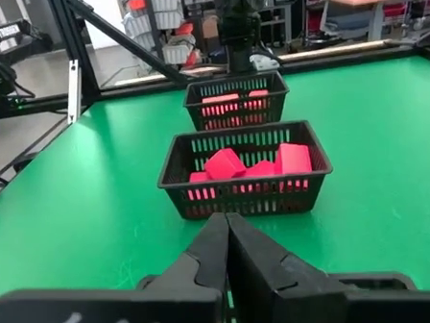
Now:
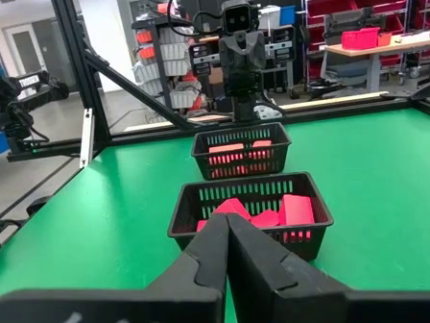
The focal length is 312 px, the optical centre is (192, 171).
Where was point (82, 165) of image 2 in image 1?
[70, 121]
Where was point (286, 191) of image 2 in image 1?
[283, 141]
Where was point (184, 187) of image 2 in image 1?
[176, 139]
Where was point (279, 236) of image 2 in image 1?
[275, 187]
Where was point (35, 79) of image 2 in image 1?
[15, 29]
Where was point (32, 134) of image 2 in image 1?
[16, 89]
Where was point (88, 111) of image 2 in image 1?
[74, 62]
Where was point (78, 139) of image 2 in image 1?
[65, 94]
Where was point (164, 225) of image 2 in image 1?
[154, 177]
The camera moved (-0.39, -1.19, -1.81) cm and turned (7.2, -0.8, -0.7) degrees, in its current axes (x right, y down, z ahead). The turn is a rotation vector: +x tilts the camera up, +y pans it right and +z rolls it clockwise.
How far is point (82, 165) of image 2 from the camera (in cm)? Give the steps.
Match in image 1: (70, 121)
Lens distortion: small
Corrected for the turn = (70, 121) rotated by (-7.2, 0.8, 0.7) degrees = (77, 159)
Parallax in y = 159 - 165 = -6 px, too small to triangulate
Depth by eye: about 66.0 cm
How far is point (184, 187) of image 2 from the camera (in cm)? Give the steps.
Match in image 1: (176, 139)
Lens distortion: small
Corrected for the turn = (176, 139) rotated by (-7.2, 0.8, 0.7) degrees = (181, 178)
Parallax in y = 178 - 187 = -9 px, too small to triangulate
Depth by eye: about 37.1 cm
